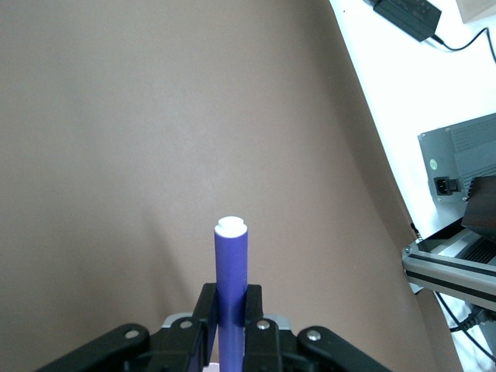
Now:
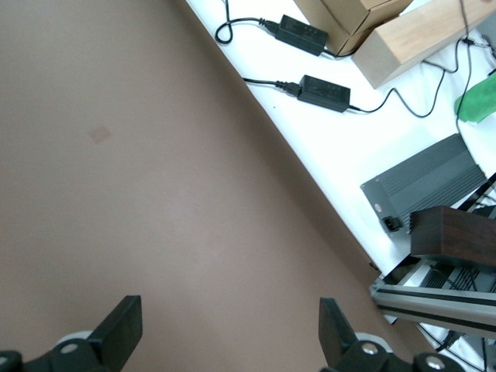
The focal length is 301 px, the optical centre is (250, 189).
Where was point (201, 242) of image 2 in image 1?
[226, 154]
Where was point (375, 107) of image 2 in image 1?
[460, 46]
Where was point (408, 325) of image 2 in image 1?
[428, 298]
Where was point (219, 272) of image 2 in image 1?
[240, 194]
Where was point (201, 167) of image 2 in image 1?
[243, 61]
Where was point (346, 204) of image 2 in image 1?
[398, 153]
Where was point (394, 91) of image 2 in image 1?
[485, 31]
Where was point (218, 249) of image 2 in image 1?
[244, 167]
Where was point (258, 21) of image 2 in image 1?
out of view
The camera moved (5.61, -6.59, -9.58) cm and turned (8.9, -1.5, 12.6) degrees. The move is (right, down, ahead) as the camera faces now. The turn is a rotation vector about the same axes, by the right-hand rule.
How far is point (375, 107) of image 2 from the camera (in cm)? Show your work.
In image 1: (460, 46)
Lens distortion: small
With the camera's turn undone = (460, 46) rotated by (-8.9, 1.5, -12.6) degrees = (427, 58)
Shift in x = 427 - 375 = 52 px
Pixels from centre = 427 - 250 = 177 px
Depth = (focal length * move right - pixels from centre * move ahead) / shift = (301 * 5.61 - 177 * (-9.58)) / 52 = (1688.61 - (-1695.66)) / 52 = 3384.27 / 52 = 65.1 cm
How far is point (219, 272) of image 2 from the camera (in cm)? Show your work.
In image 1: (240, 194)
Lens distortion: small
With the camera's turn undone = (240, 194) rotated by (-8.9, 1.5, -12.6) degrees = (254, 242)
Shift in x = 254 - 219 = 35 px
Pixels from centre = 254 - 250 = 4 px
Depth = (focal length * move right - pixels from centre * move ahead) / shift = (301 * 5.61 - 4 * (-9.58)) / 35 = (1688.61 - (-38.32)) / 35 = 1726.93 / 35 = 49.3 cm
